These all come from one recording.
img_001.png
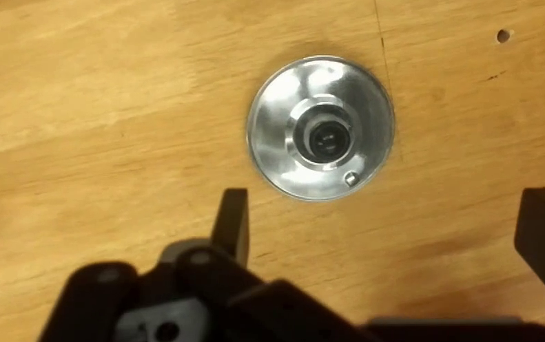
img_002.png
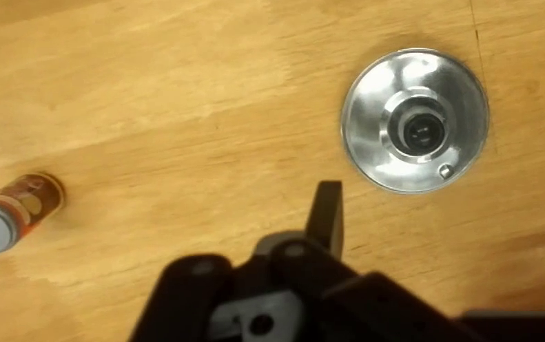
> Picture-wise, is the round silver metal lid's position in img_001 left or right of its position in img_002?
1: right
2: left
2: left
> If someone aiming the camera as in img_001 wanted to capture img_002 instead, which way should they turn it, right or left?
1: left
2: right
1: left
